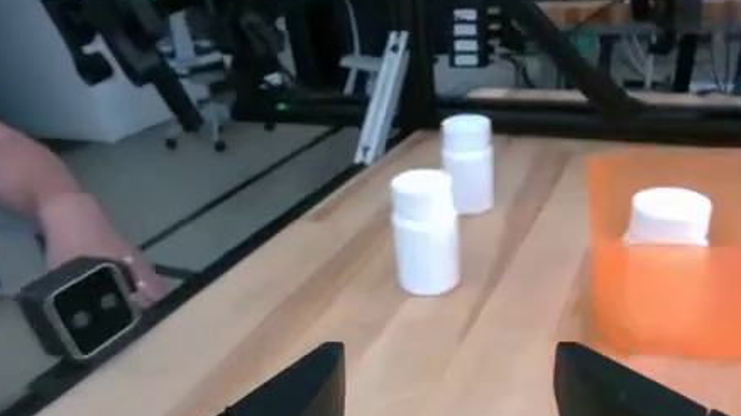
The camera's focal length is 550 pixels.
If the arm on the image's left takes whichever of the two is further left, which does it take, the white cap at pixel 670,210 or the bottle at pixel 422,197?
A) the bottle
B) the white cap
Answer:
A) the bottle
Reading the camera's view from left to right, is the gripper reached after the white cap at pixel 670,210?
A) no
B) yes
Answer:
A) no
